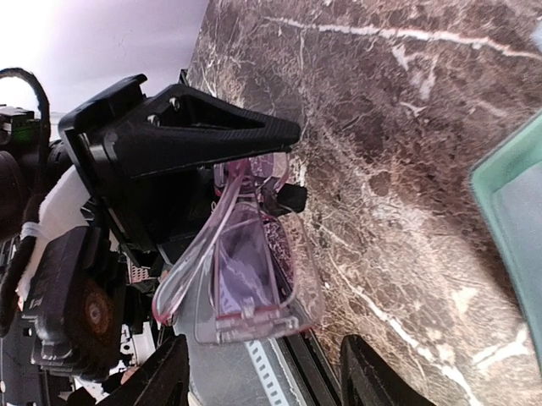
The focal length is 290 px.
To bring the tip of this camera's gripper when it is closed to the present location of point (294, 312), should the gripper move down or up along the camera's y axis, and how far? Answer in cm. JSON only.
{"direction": "up", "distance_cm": 2.0}

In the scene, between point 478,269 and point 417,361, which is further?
point 417,361

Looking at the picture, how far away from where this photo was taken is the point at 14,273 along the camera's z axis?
7.5 cm

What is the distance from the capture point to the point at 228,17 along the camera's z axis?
37.2cm

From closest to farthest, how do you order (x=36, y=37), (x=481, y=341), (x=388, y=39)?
(x=481, y=341)
(x=388, y=39)
(x=36, y=37)

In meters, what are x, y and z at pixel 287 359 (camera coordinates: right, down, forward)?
(0.023, 0.151, 0.253)

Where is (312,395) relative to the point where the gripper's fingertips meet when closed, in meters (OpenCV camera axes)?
(0.044, 0.121, 0.127)

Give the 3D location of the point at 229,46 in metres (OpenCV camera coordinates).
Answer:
(-0.047, -0.221, 0.364)

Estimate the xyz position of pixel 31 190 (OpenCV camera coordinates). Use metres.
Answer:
(-0.137, -0.008, 0.134)

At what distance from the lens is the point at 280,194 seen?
0.14m

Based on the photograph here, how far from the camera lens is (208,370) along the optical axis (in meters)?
0.45

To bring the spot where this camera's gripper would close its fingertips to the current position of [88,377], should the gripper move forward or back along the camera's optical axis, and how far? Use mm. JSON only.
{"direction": "back", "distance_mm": 20}

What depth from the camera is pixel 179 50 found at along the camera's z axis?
53.7 cm

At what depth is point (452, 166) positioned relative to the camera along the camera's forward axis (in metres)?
0.13

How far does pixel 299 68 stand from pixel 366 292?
19.0cm

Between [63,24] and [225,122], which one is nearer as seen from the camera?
[225,122]

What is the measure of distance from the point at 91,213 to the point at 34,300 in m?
0.07

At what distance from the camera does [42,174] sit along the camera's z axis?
0.14 m

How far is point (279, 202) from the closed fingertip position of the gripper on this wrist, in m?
0.07

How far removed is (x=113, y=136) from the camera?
0.10m

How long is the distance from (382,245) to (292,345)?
0.14 m

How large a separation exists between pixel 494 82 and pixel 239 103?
28.1 cm

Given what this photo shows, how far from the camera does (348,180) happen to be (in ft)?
0.64

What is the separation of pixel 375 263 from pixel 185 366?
131 millimetres

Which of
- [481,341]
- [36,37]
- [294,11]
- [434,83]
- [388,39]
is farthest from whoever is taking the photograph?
[36,37]

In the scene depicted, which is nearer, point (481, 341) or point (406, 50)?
point (481, 341)
